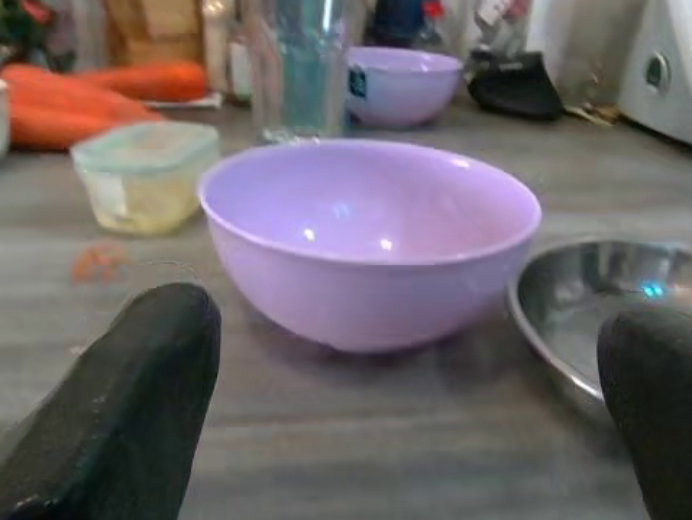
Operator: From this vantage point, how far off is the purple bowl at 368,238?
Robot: approx. 307 mm
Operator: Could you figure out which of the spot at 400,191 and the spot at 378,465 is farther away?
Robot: the spot at 400,191
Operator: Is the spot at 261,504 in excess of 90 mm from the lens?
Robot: yes
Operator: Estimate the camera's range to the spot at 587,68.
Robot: approx. 723 mm
